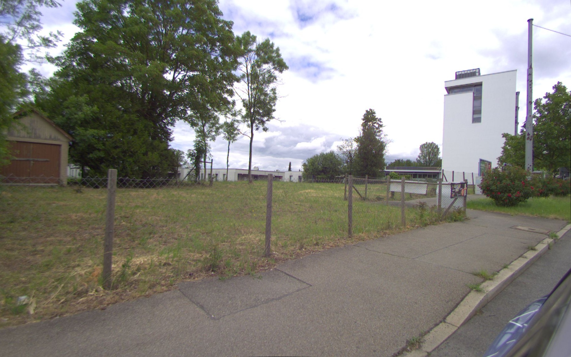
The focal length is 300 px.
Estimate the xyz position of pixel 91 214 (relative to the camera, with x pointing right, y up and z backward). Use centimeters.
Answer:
(-479, -95, -746)

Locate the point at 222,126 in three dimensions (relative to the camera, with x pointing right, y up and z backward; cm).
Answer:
(-675, 540, -3396)

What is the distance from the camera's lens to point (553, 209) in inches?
488

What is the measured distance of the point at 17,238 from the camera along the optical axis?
5.01m

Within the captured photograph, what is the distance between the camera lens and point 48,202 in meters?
8.82

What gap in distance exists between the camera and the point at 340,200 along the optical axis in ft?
42.7

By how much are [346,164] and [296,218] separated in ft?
161

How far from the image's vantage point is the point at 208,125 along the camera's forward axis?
33.1 m

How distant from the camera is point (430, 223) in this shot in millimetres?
8265

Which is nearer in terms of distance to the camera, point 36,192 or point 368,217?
point 368,217

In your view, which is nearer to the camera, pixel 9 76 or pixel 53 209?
pixel 9 76

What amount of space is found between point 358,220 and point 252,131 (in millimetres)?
22021

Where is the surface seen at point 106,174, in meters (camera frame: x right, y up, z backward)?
(-9.74, 0.05, -16.46)

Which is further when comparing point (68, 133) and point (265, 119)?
point (265, 119)

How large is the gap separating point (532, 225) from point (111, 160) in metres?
19.6

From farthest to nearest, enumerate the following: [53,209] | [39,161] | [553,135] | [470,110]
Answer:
[470,110] > [553,135] > [39,161] > [53,209]

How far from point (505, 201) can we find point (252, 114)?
20771 mm

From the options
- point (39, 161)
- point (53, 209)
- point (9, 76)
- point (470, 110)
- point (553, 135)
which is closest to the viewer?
point (9, 76)

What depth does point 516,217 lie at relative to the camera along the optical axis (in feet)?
36.7

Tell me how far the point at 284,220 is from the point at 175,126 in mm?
16460

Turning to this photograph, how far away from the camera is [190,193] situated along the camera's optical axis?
14999 mm

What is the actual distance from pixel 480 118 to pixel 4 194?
8001 centimetres

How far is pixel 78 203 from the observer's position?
9371 mm
